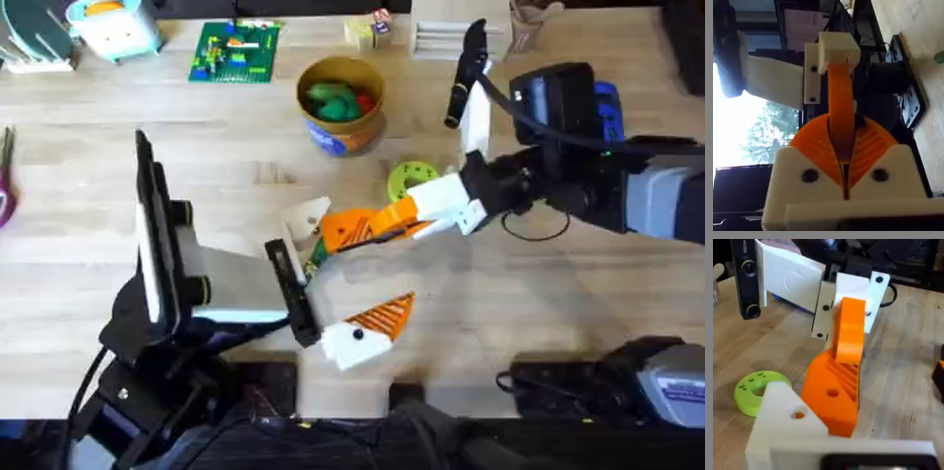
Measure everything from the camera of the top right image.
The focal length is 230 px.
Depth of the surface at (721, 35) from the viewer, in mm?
310 mm
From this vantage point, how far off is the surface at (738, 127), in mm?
2996 mm
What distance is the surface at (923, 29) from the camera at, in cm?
39.1 cm
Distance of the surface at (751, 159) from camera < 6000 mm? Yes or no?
yes
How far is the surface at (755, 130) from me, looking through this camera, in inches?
119.3 in
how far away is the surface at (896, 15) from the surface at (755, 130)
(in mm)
2772 mm
